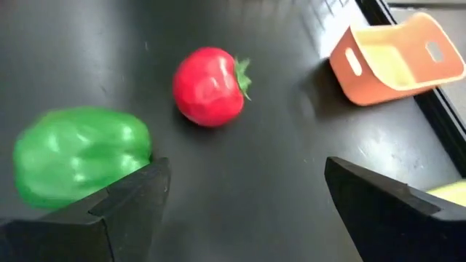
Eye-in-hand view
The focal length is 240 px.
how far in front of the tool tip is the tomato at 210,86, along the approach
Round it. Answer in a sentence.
The axial distance from the jaws to the tomato at 210,86 is 0.09 m.
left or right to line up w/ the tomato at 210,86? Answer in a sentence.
In this image, the tomato at 210,86 sits on the gripper's left.
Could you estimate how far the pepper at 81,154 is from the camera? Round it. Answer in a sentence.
The pepper at 81,154 is at a depth of 0.14 m.
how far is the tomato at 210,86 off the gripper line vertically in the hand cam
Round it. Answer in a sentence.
To line the gripper up with the tomato at 210,86 in its own frame, it must move 0.02 m up.
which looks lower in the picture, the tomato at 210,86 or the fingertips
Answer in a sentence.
The fingertips are lower in the picture.
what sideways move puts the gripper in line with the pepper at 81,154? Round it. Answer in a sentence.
Taken left-right from the claw, the pepper at 81,154 is located 0.10 m left.
